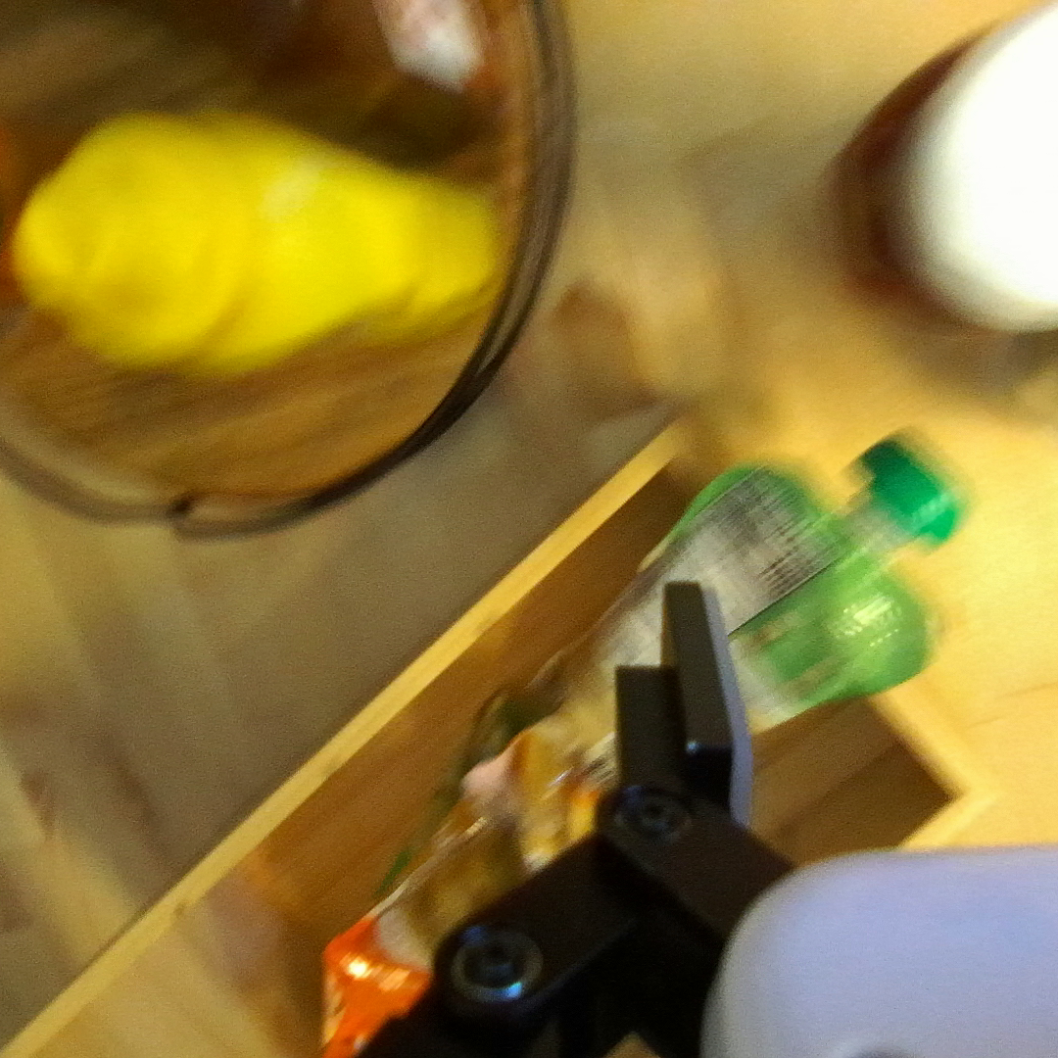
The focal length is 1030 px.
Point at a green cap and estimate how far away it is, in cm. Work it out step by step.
Location: (908, 494)
Endpoints: (865, 451), (949, 535)
Size in the image = sqrt((949 - 865)^2 + (535 - 451)^2) = 119 px
Actual size ≈ 3.1 cm
Distance = focal length * actual size / size in the image = 1030 * 3.1 / 119 = 26.8 cm
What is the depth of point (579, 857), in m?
0.107
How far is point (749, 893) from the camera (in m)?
0.092
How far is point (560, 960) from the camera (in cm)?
9.5
